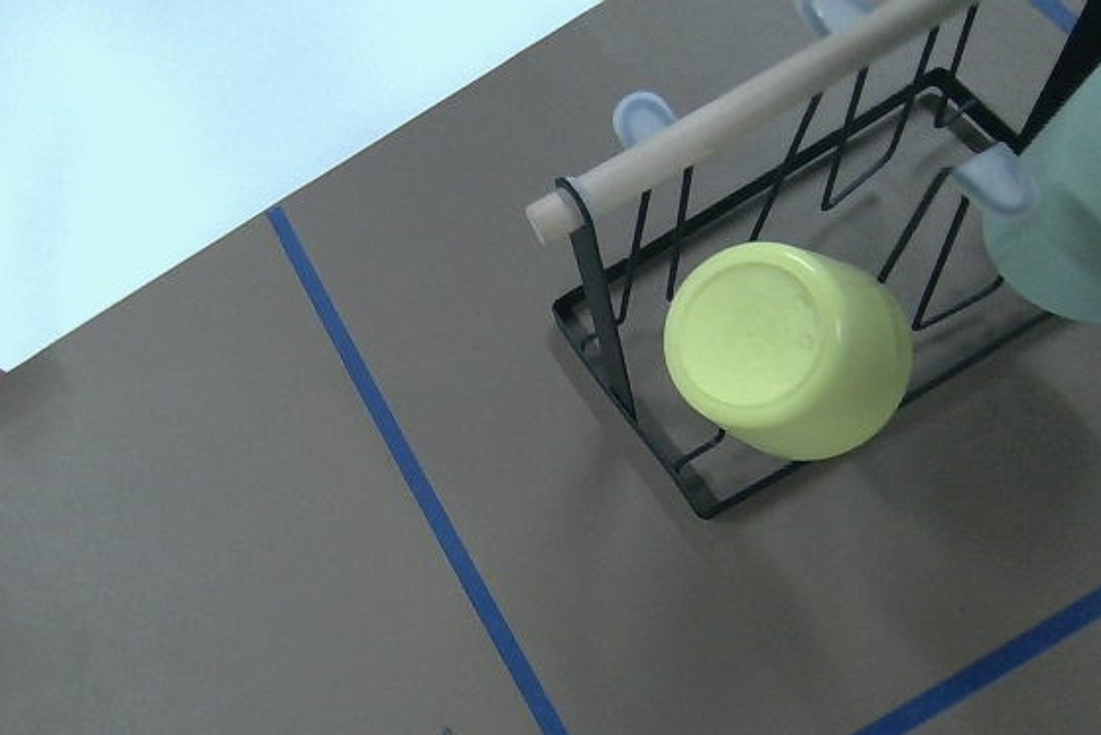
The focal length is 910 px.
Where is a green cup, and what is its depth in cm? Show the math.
Location: (788, 345)
Edge pixels: (669, 312), (905, 391)
Size in the image = sqrt((905 - 669)^2 + (391 - 312)^2) = 249 px
True size: about 8.5 cm
Depth = focal length * true size / size in the image = 910 * 8.5 / 249 = 31.1 cm
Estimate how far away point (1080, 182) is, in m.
0.294
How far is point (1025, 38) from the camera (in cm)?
46.3
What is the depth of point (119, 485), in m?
0.505
